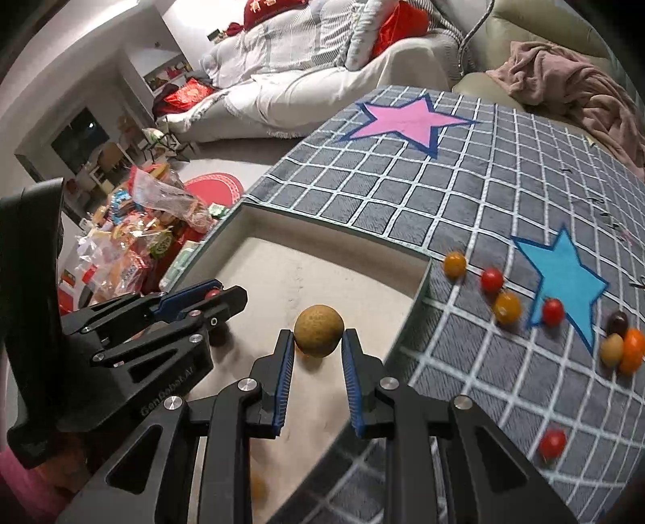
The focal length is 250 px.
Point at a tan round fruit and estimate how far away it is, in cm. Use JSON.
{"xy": [319, 328], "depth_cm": 12.0}
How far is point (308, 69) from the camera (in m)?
1.025
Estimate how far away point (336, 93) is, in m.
0.815
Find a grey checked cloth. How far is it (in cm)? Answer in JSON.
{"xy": [509, 173], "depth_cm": 21.1}
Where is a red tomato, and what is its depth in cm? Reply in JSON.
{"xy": [491, 277], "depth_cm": 15.4}
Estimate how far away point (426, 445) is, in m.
0.049
